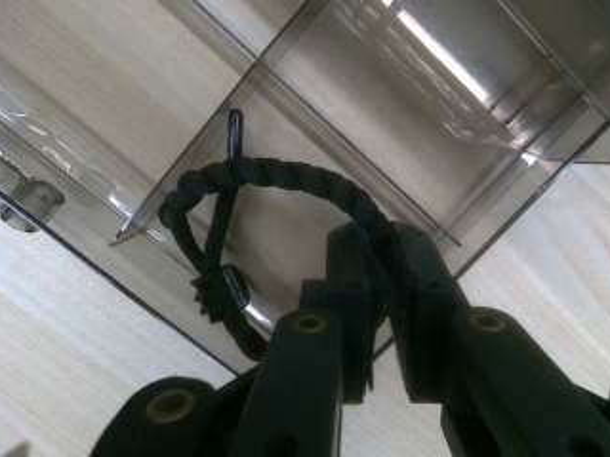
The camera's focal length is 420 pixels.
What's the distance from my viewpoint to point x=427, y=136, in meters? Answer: It's about 0.128 meters away.
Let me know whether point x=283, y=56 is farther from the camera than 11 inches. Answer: No
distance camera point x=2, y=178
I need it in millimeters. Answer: That's 112 millimeters.
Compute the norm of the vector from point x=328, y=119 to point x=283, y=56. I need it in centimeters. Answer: It comes to 2.3 centimeters.
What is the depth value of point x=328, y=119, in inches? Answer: About 5.0 inches from the camera.
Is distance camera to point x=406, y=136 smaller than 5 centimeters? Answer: No
